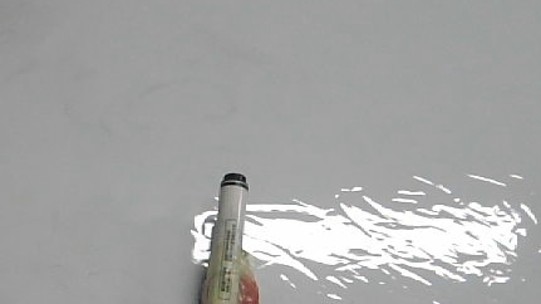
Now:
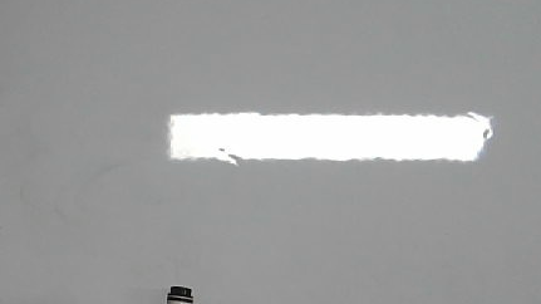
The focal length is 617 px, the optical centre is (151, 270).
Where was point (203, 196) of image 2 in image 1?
[253, 111]
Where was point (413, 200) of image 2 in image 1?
[476, 113]
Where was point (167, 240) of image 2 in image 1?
[216, 151]
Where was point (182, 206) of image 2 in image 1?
[231, 120]
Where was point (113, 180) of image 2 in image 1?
[159, 98]
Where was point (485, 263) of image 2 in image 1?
out of view
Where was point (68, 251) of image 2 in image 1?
[112, 161]
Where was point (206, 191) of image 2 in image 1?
[255, 107]
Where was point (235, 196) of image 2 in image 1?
[286, 111]
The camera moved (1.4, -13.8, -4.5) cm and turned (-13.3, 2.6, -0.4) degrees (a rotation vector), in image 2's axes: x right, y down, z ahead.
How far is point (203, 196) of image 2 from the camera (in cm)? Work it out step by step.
Match in image 1: (253, 111)
Lens distortion: small
Corrected for the turn = (253, 111) rotated by (13.3, -2.6, 0.4) degrees = (234, -52)
Shift in y = -52 − 196 = -248 px
Pixels from centre = -52 − 270 = -322 px
Depth = (focal length × move down − pixels from centre × move ahead) / shift = (617 × (-13.8) − (-322) × (-4.5)) / (-248) = (-8514.6 − 1449) / (-248) = -9963.6 / (-248) = 40.2 cm
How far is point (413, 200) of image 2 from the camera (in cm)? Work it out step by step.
Match in image 1: (476, 113)
Lens distortion: small
Corrected for the turn = (476, 113) rotated by (13.3, -2.6, 0.4) degrees = (470, -44)
Shift in y = -44 − 200 = -244 px
Pixels from centre = -44 − 270 = -314 px
Depth = (focal length × move down − pixels from centre × move ahead) / shift = (617 × (-13.8) − (-314) × (-4.5)) / (-244) = (-8514.6 − 1413) / (-244) = -9927.6 / (-244) = 40.7 cm
